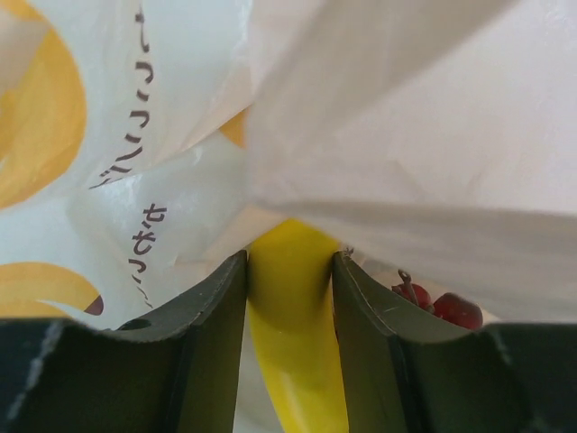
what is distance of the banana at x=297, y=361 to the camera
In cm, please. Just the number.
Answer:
14.0
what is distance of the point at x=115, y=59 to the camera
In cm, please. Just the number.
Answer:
13.5
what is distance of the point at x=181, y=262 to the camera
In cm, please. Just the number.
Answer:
15.3
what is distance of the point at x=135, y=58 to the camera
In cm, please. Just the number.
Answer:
13.6
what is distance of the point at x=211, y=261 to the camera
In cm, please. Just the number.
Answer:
15.3
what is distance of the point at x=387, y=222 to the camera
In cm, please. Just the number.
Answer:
15.7
